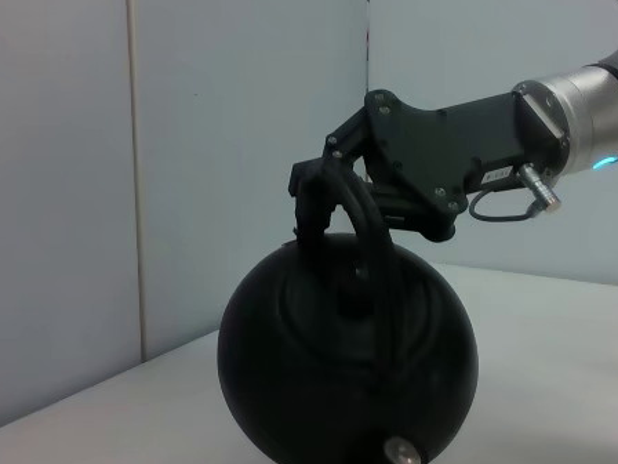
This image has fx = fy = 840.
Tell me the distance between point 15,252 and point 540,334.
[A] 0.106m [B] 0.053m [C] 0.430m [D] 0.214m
C
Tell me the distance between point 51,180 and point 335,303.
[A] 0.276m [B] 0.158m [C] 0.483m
A
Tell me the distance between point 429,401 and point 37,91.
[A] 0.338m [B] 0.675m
A
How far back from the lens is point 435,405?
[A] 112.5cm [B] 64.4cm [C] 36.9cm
C
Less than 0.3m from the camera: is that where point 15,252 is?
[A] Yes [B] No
B
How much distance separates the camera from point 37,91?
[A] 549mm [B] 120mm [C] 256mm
A
